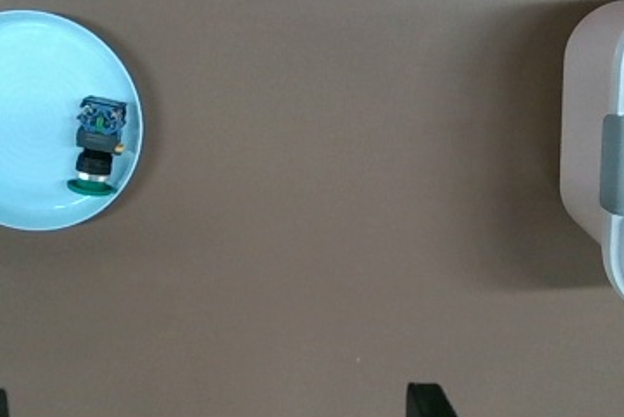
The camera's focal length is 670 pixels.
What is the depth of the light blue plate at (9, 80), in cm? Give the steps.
Actual span ≈ 18.4 cm
Edge pixels: (30, 11), (30, 229)
Span in the image = 229 - 11 = 218 px
Depth = focal length × actual span / span in the image = 670 × 18.4 / 218 = 56.6 cm
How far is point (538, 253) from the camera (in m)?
0.599
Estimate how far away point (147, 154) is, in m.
0.576
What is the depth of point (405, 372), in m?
0.623
